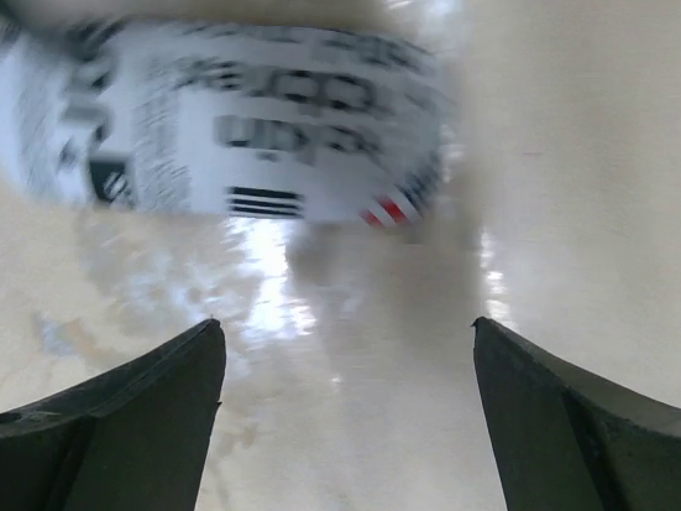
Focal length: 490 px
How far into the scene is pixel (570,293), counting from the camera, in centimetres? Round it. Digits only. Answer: 19
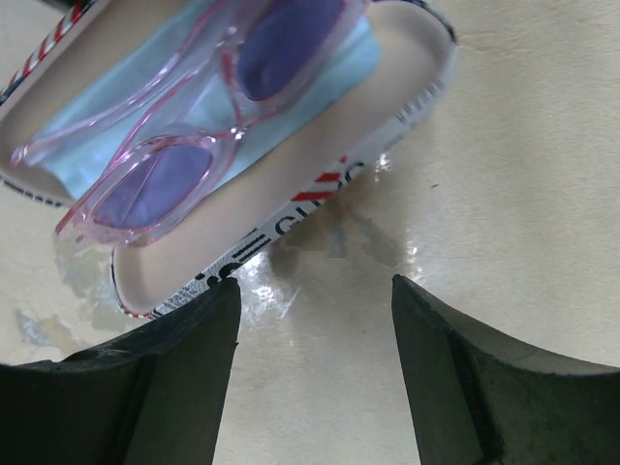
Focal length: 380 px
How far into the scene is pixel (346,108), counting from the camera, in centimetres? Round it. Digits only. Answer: 15
